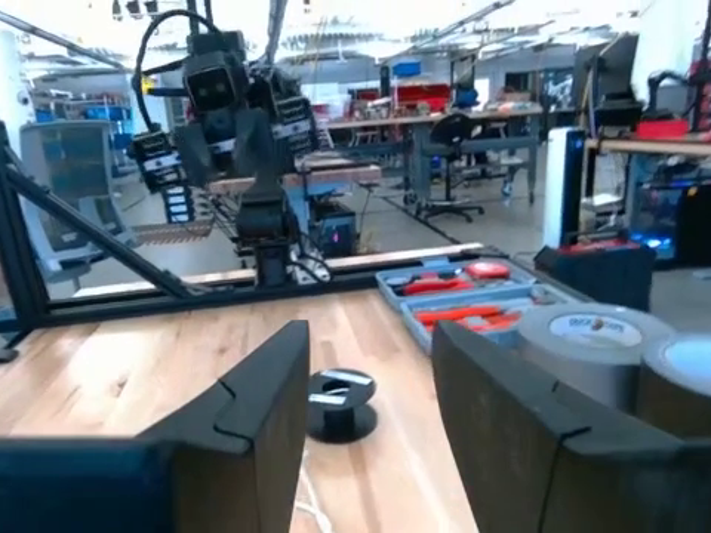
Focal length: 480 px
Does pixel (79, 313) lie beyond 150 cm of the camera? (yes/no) No
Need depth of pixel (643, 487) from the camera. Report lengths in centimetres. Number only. 4.7
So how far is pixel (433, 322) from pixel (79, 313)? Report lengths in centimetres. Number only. 52.9
